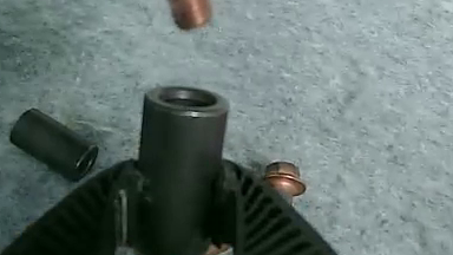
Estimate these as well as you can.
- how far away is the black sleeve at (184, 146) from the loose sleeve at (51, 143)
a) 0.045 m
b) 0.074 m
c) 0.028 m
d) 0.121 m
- d
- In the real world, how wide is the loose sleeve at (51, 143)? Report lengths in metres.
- 0.017 m
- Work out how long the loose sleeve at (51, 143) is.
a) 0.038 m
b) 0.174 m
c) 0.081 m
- a
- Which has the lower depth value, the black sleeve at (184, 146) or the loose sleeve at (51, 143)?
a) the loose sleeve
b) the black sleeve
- b
